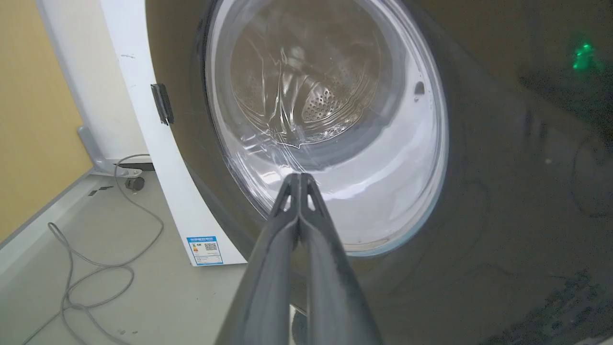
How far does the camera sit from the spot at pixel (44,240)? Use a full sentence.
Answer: The camera sees the spot at pixel (44,240) at a depth of 713 mm.
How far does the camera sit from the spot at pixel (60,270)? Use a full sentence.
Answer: The camera sees the spot at pixel (60,270) at a depth of 622 mm.
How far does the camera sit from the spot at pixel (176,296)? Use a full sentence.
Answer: The camera sees the spot at pixel (176,296) at a depth of 570 mm.
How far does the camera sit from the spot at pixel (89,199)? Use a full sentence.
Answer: The camera sees the spot at pixel (89,199) at a depth of 890 mm.
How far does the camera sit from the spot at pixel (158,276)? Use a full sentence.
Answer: The camera sees the spot at pixel (158,276) at a depth of 614 mm.
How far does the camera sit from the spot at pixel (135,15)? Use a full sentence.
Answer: The camera sees the spot at pixel (135,15) at a depth of 314 mm.
